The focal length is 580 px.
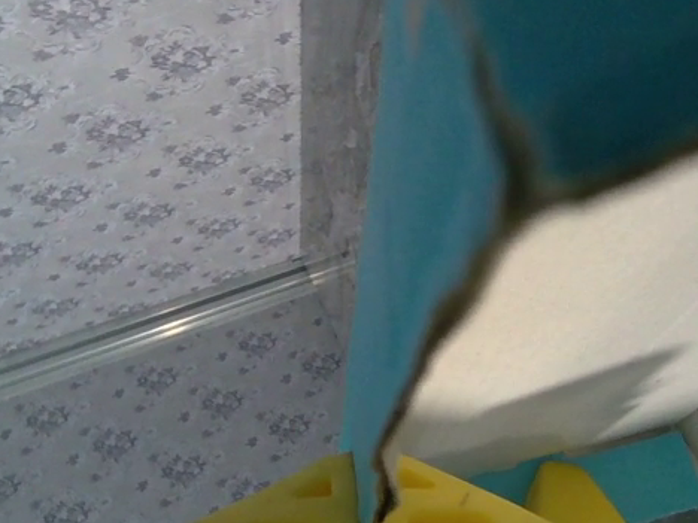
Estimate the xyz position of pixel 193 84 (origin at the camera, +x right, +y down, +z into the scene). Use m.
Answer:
(-0.127, -0.144, 0.475)

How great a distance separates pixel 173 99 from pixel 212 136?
0.059 metres

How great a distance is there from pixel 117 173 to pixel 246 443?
34.7 centimetres

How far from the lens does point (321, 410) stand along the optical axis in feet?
2.338

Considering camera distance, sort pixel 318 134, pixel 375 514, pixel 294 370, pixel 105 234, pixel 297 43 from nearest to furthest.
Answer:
pixel 375 514, pixel 297 43, pixel 318 134, pixel 105 234, pixel 294 370

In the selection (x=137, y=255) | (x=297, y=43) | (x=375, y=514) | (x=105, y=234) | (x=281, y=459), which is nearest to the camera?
(x=375, y=514)

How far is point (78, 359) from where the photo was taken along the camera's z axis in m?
0.706

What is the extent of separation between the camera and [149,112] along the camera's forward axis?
481mm

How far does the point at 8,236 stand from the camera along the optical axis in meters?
0.531

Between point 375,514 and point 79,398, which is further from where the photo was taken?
point 79,398

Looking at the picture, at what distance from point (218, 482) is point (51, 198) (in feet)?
1.179

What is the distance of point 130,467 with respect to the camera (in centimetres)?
66.4

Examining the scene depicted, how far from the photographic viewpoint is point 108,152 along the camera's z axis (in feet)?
1.639

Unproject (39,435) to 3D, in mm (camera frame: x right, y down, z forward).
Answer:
(-360, 203, 675)

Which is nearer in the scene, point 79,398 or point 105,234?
point 105,234

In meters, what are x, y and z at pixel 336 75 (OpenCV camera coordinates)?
(-0.009, -0.136, 0.428)

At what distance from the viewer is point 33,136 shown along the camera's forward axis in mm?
455

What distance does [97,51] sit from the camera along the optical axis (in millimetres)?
418

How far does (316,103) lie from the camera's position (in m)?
0.498

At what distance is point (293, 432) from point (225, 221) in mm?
264

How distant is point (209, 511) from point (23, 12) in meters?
0.519

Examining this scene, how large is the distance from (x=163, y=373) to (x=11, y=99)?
39.6 centimetres

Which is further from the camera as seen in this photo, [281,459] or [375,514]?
[281,459]
